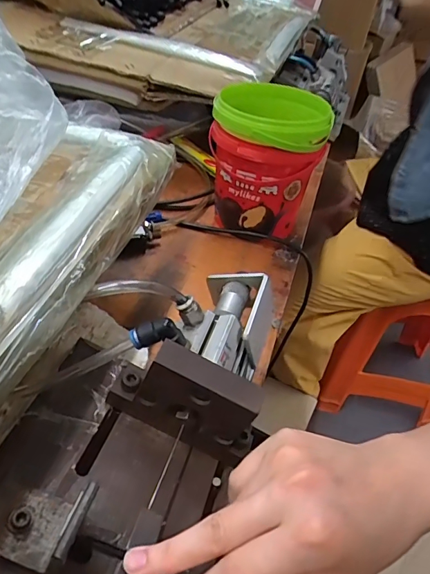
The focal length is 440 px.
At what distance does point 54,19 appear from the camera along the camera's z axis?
0.713m

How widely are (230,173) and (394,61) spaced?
84.52 inches

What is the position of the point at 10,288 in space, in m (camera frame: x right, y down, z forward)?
(-0.110, 0.001, 0.236)

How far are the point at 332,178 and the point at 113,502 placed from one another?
3.578 ft

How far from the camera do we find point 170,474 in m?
0.286

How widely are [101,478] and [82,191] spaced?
19.5 centimetres

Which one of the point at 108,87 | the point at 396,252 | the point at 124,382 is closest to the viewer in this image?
the point at 124,382

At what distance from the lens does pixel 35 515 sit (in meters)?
0.240

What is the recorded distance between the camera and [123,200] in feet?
1.070

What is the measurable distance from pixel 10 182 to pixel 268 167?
0.299 metres

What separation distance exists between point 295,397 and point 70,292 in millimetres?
877

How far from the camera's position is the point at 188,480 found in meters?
0.290

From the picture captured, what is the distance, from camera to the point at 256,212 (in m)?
0.525

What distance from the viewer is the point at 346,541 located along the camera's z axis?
191mm

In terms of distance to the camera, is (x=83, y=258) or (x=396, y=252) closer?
(x=83, y=258)

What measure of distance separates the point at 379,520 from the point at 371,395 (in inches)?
41.28

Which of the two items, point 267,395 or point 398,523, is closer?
point 398,523

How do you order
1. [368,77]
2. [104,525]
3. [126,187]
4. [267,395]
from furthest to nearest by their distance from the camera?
[368,77], [267,395], [126,187], [104,525]

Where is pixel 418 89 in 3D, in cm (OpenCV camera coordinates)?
(40.9, -39.7, 87.6)

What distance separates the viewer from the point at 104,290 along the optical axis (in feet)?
0.957

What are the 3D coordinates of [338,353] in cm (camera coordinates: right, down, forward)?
(30.7, 16.4, 108.5)

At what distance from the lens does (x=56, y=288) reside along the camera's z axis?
0.254 meters

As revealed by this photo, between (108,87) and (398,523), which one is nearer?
(398,523)
